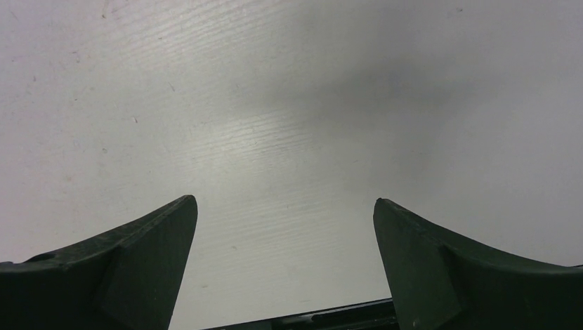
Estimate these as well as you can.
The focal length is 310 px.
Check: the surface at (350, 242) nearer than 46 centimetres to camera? Yes.
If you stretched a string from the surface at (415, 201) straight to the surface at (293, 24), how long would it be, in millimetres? ~158 millimetres.
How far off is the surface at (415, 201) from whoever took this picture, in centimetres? ~23.7 centimetres.
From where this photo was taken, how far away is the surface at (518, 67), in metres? ~0.195 metres.
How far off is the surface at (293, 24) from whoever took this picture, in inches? ~7.4 inches.
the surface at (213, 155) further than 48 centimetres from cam No.
